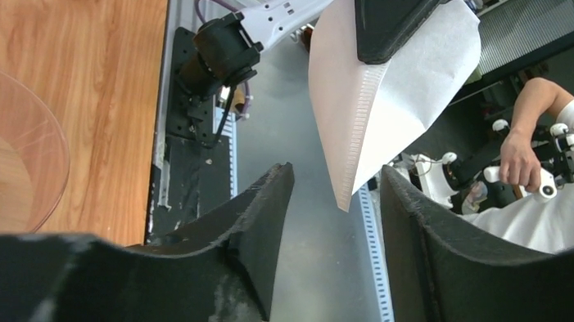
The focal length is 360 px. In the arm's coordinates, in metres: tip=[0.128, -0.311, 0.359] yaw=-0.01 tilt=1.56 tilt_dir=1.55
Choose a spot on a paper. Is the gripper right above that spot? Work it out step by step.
Paper: pixel (378, 101)
Spot straight below the gripper: (64, 298)
Gap right in the picture ≈ 0.006 m
Gap up in the picture ≈ 0.030 m
Picture right, in the arm's axes = (cos(yaw), sin(yaw)) = (cos(-0.01), sin(-0.01)) = (1.000, -0.010)
Picture up, in the arm's axes = (-sin(yaw), cos(yaw)) = (0.010, 1.000)
Move = gap right × picture right + gap up × picture up = 0.006 × (1.000, -0.010) + 0.030 × (0.010, 1.000) = (0.006, 0.030) m
New position = tip + move = (0.128, -0.311) + (0.006, 0.030) = (0.134, -0.281) m
Length of the move = √(0.006² + 0.030²) = 0.031 m
Lined up (within 0.02 m)? 0.031 ≥ 0.02, so no
